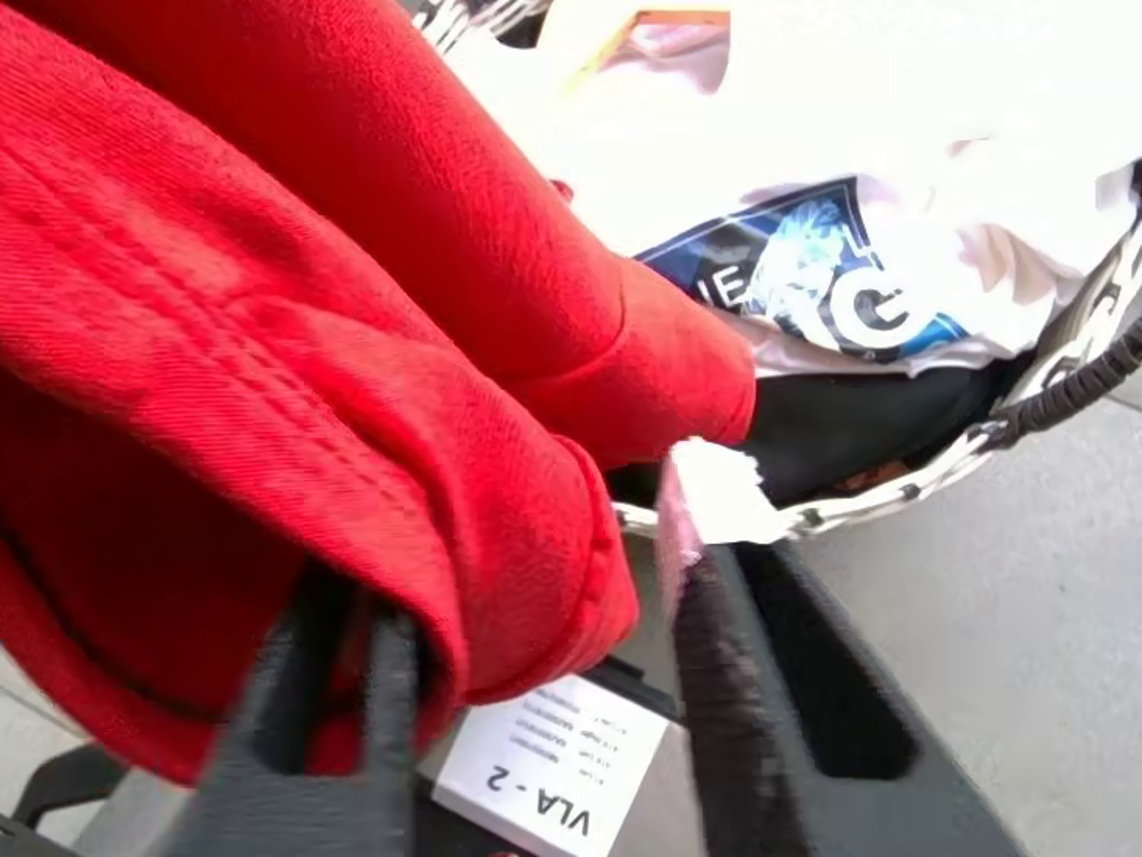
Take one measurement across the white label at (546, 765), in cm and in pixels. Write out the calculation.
Actual size ≈ 9.8 cm
Edge pixels: (510, 838), (589, 681)
Apparent size = sqrt((589 - 510)^2 + (838 - 681)^2) = 176 px
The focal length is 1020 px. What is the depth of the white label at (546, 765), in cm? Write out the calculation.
Depth = focal length * actual size / apparent size = 1020 * 9.8 / 176 = 56.8 cm
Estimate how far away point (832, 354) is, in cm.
47.4
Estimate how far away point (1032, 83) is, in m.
0.447
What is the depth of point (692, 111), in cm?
52.9
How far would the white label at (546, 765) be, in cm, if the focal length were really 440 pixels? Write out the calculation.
Depth = focal length * actual size / apparent size = 440 * 9.8 / 176 = 24.5 cm
